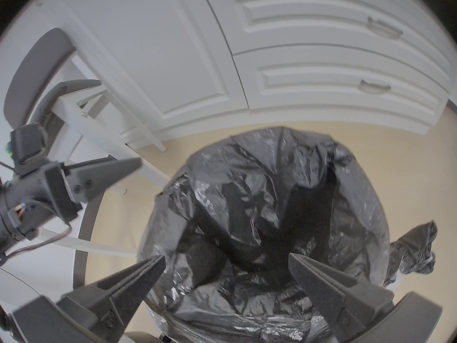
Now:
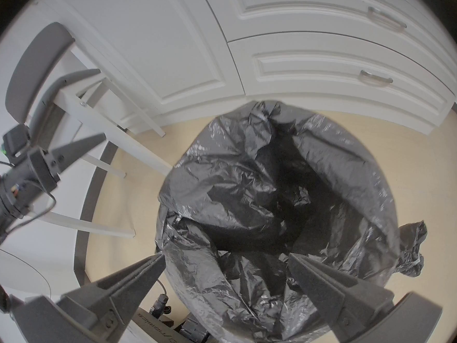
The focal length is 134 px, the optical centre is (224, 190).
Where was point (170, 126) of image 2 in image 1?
[172, 141]
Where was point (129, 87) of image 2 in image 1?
[130, 101]
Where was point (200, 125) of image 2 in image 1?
[202, 140]
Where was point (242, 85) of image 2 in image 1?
[246, 99]
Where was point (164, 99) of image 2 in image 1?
[166, 114]
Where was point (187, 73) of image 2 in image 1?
[190, 87]
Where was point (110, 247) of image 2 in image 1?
[110, 267]
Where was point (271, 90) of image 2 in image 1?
[275, 103]
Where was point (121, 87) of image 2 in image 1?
[122, 101]
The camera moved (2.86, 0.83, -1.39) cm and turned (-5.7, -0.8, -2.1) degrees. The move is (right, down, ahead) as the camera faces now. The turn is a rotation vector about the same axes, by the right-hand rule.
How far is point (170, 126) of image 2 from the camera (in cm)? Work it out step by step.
In image 1: (172, 141)
Lens distortion: too large to triangulate
Estimated depth ≈ 62.6 cm
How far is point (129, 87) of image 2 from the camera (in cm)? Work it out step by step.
In image 1: (130, 101)
Lens distortion: too large to triangulate
Estimated depth ≈ 39.3 cm
